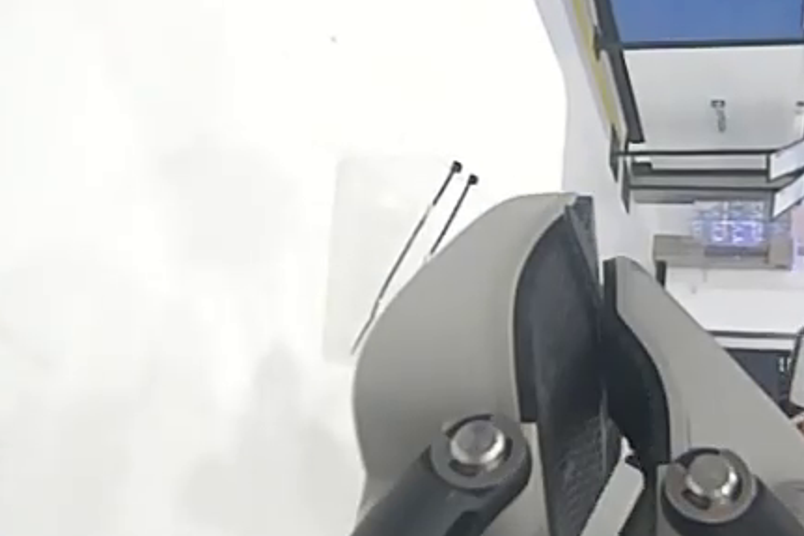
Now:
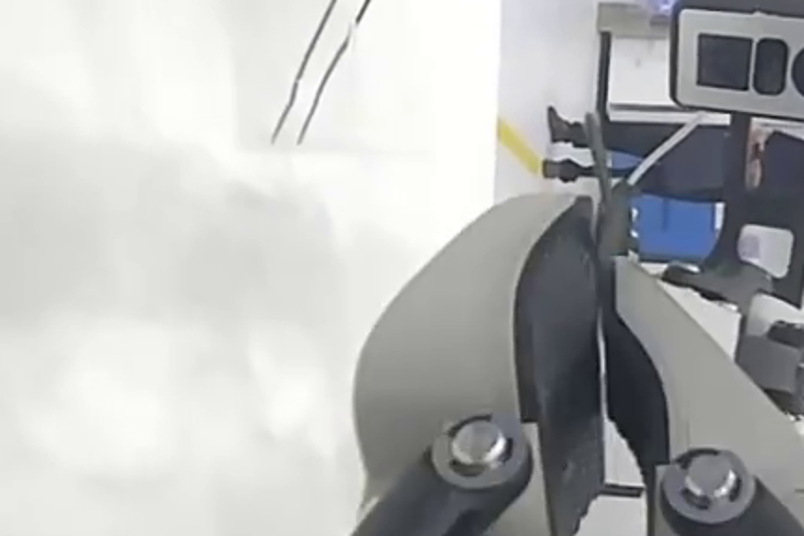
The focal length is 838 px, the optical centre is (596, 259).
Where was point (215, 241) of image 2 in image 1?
[289, 442]
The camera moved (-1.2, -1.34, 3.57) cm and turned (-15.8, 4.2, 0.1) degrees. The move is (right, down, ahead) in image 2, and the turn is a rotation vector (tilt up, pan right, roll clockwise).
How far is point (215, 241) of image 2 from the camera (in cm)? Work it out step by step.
In image 1: (289, 442)
Lens distortion: small
Without the rotation = (289, 442) rotated by (15.8, -4.2, -0.1) degrees = (225, 210)
Shift in y = 210 − 241 = -31 px
Pixels from centre = 210 − 259 = -49 px
Depth = (focal length × move down − pixels from centre × move ahead) / shift = (838 × (-1.34) − (-49) × 3.57) / (-31) = (-1122.92 − (-174.93)) / (-31) = -947.99 / (-31) = 30.6 cm
